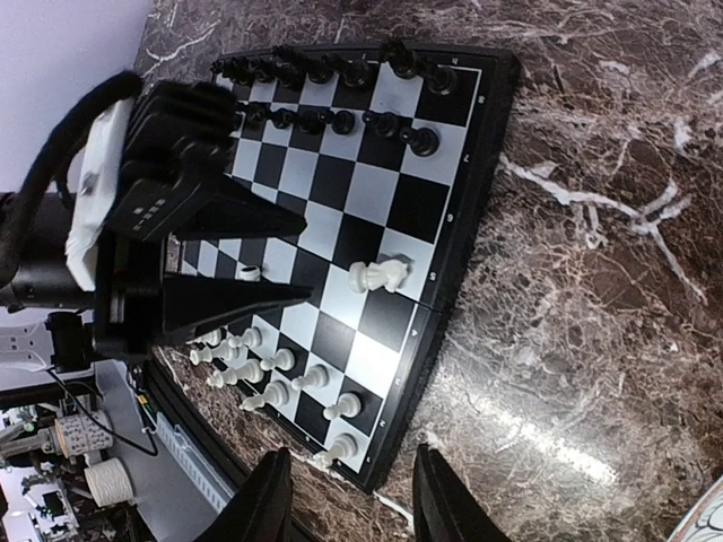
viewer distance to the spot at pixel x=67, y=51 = 17.6 inches
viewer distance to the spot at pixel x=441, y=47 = 7.2 inches
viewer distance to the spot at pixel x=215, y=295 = 6.2 inches
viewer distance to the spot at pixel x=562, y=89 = 6.4 inches
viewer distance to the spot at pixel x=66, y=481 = 95.4 inches
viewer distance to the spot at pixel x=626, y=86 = 5.5 inches
